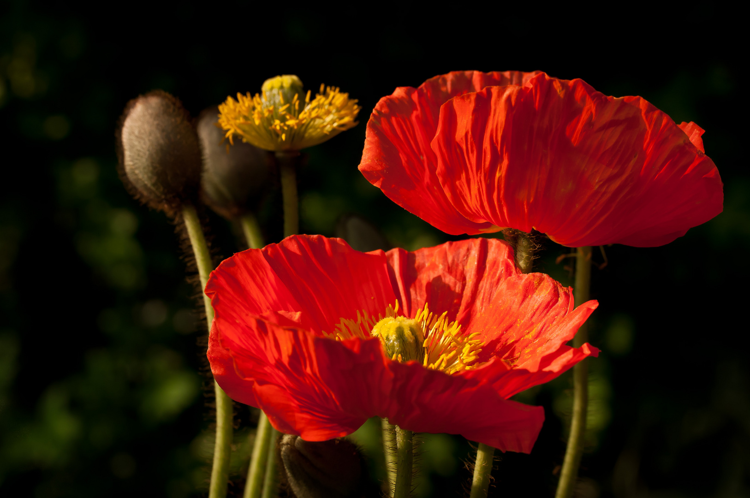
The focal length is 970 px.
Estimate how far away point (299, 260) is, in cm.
19.3
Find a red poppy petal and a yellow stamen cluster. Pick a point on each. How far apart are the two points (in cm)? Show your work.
Red poppy petal: at (574, 164), depth ≈ 17.9 cm
Yellow stamen cluster: at (435, 338), depth ≈ 19.7 cm
Difference across the image ≈ 4.1 cm
Depth difference = 19.7 − 17.9 = 1.8 cm
Straight-line distance = √(difference across the image² + depth difference²) = √(4.1² + 1.8²) = 4.5 cm
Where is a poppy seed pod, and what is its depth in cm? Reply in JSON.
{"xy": [159, 151], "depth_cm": 22.6}
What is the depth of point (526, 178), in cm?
18.1
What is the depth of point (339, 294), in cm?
19.9
